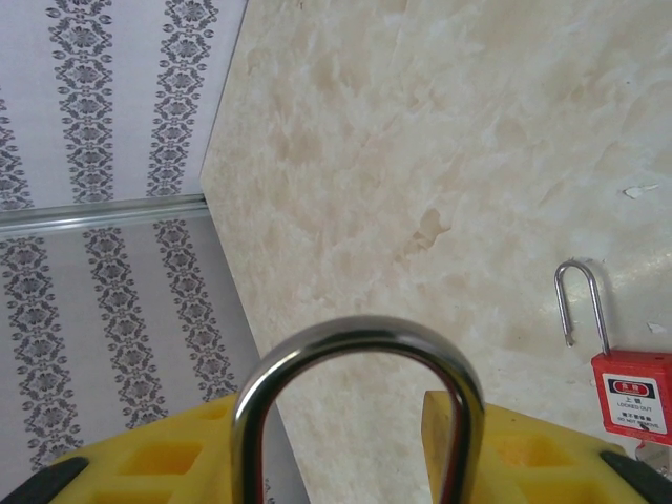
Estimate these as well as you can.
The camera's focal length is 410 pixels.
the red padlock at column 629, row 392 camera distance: 0.231 m
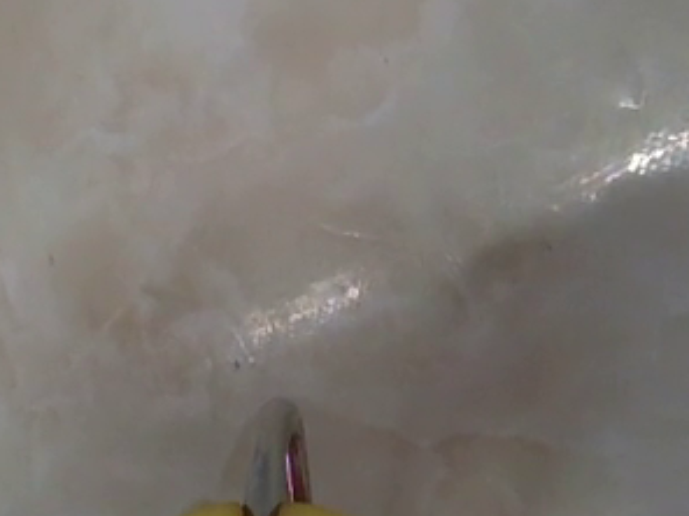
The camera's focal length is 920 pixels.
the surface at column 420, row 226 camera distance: 0.146 m
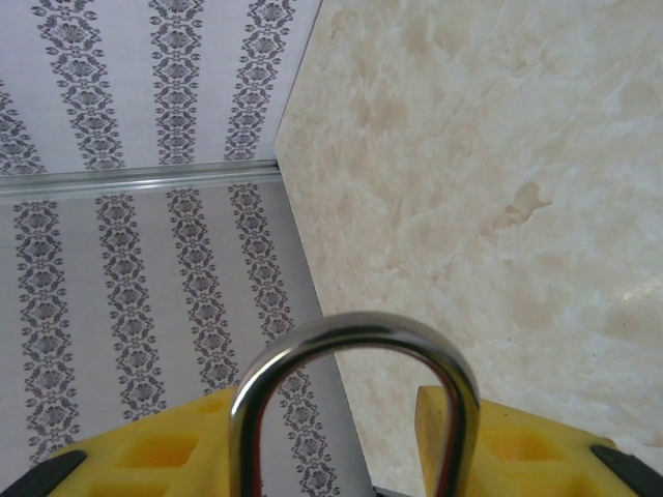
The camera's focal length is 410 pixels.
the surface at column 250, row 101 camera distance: 0.759 m
